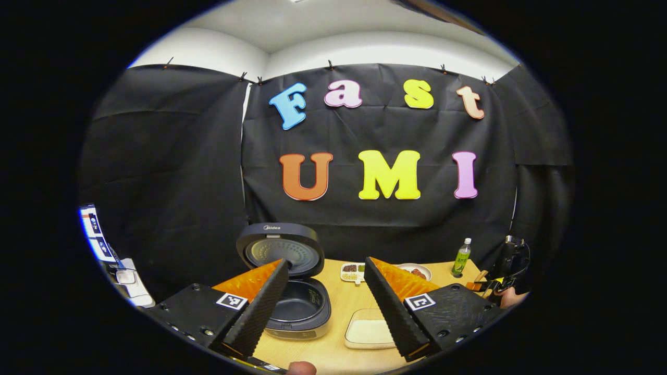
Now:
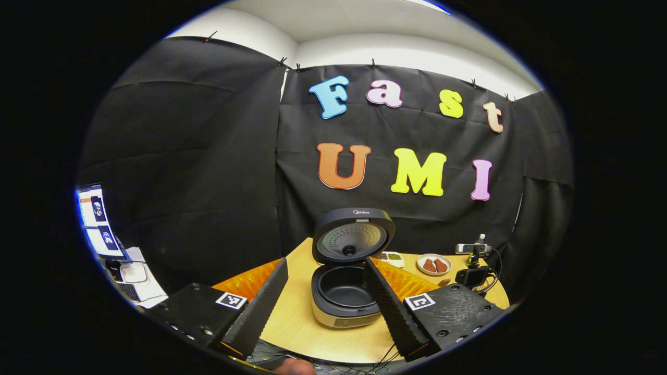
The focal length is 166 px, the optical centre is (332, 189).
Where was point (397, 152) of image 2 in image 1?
[361, 155]
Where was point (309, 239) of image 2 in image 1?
hidden
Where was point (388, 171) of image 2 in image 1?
[354, 177]
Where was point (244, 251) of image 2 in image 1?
[221, 265]
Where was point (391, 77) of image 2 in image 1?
[349, 76]
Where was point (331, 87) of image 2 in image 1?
[289, 96]
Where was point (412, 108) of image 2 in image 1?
[374, 105]
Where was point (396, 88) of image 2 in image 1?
[354, 87]
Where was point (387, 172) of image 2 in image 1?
[353, 178]
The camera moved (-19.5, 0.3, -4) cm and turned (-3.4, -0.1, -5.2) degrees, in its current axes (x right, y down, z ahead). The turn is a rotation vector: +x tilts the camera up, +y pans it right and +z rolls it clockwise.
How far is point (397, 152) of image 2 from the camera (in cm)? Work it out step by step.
Match in image 1: (361, 155)
Lens distortion: too large to triangulate
Depth by eye ~ 86.9 cm
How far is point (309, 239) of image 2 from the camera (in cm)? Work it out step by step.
Match in image 1: hidden, so can't triangulate
Depth by eye ~ 85.6 cm
